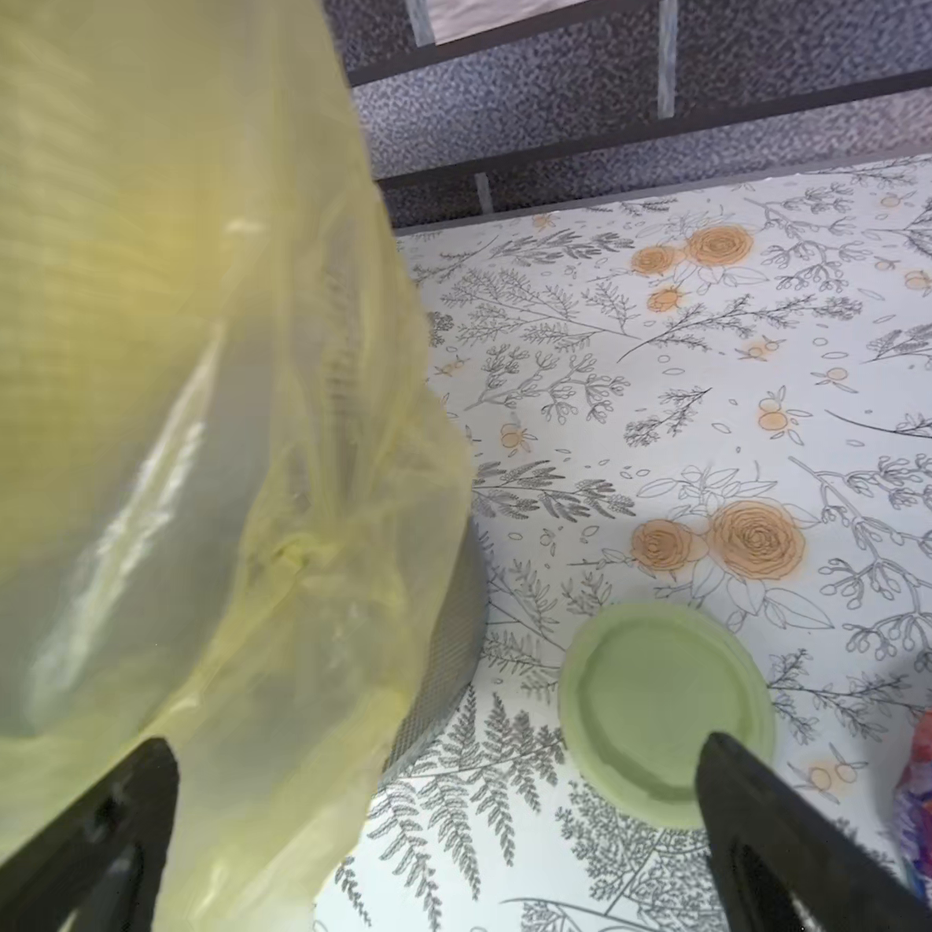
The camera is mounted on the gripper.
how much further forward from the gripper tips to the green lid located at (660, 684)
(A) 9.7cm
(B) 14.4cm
A

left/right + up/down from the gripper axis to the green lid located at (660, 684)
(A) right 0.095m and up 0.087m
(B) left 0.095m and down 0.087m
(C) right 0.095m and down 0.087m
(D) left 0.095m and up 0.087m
C

